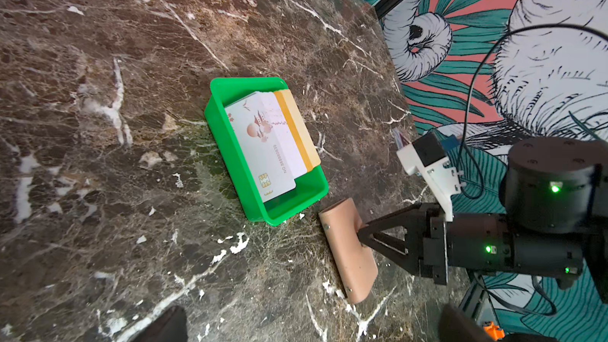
How far is the green tray at (295, 203) laterally from where the fingertips are? Left 0.4 inches.
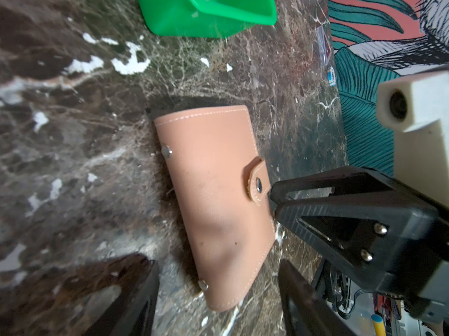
How far is the green tray at (174, 18) laterally from where the fingertips are? Left 0.7 inches.
